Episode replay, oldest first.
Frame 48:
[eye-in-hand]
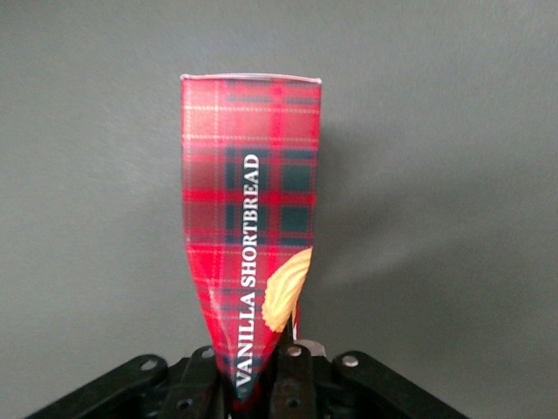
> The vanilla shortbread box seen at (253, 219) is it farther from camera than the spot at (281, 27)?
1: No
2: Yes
1: No
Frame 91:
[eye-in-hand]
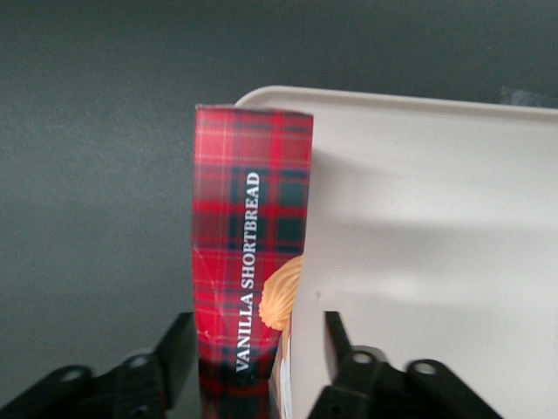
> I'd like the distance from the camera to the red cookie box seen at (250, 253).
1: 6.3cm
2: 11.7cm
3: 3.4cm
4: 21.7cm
2: 11.7cm
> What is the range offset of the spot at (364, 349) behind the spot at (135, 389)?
2.3cm
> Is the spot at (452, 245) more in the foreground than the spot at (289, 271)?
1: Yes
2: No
2: No
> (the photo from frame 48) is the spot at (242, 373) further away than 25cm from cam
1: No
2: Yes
1: No
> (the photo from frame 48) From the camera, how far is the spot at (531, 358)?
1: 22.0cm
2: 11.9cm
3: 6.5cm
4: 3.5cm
1: 22.0cm
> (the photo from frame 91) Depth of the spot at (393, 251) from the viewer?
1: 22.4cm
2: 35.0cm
1: 22.4cm
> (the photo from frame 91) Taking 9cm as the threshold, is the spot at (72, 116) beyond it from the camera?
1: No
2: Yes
2: Yes
